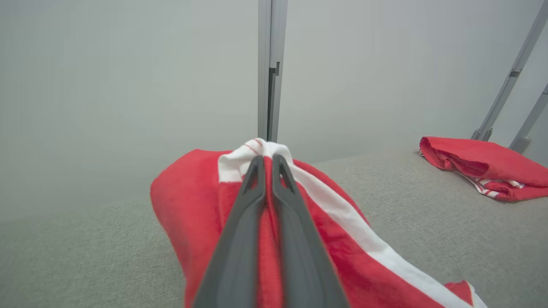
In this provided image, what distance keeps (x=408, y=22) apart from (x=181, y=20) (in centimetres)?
60.8

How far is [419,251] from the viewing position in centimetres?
22.6

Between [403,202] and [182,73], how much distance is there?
0.499 meters

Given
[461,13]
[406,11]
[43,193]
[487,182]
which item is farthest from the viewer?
[461,13]

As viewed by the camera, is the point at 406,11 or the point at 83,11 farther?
the point at 406,11

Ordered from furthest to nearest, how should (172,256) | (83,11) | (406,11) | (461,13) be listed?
(461,13) > (406,11) > (83,11) > (172,256)

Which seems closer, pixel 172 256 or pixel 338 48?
pixel 172 256

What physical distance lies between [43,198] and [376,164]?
797mm

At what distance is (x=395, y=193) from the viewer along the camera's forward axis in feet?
1.031

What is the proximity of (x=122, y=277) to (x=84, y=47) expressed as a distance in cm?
44.5

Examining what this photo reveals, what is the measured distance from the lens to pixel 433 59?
680 millimetres

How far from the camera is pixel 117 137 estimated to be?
1.631ft

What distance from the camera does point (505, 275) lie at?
202 mm

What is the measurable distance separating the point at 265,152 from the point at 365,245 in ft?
0.310

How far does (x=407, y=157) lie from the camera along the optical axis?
1.413ft

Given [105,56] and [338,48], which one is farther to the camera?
[338,48]

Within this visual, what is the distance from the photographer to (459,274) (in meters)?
0.203

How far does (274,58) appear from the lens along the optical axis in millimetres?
534

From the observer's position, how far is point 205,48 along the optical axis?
468mm

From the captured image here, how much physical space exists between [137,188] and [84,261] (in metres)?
0.408

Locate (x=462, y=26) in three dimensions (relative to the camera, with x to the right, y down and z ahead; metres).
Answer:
(0.608, -0.394, 0.651)

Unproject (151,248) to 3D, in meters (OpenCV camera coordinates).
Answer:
(-0.134, 0.110, 0.224)

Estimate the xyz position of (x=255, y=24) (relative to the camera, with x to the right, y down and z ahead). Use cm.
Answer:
(-4.3, -28.4, 47.8)
